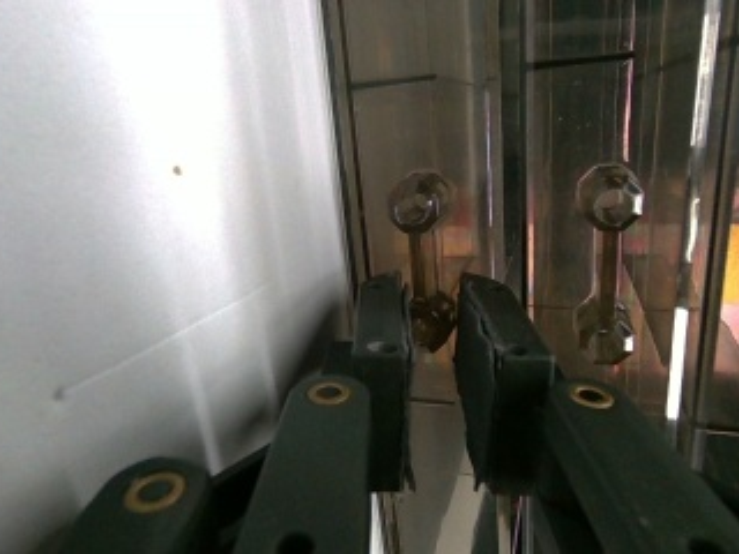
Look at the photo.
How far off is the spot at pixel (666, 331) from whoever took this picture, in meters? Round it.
0.09 m.
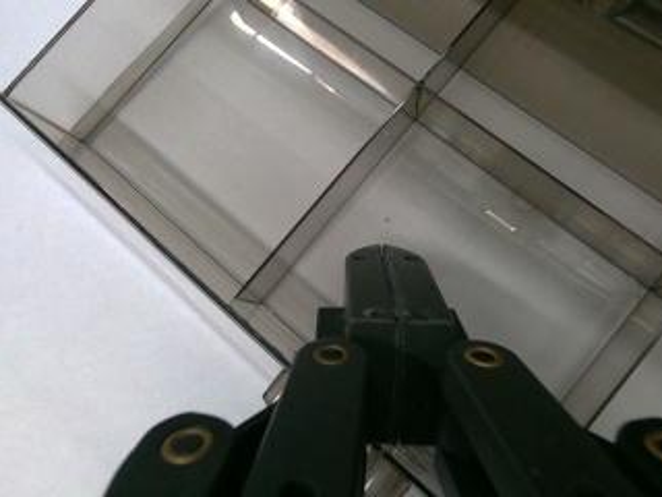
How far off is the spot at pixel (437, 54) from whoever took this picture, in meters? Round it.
0.13 m.
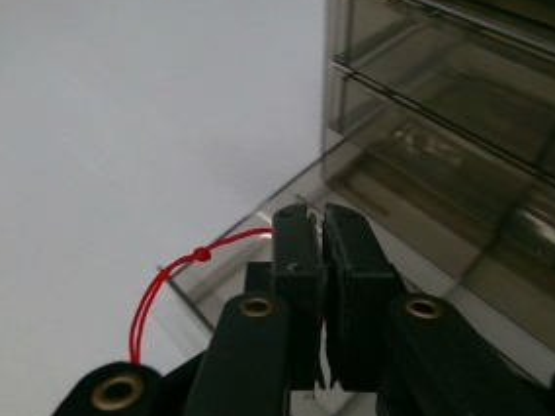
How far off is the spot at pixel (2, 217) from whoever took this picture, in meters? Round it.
0.21 m.
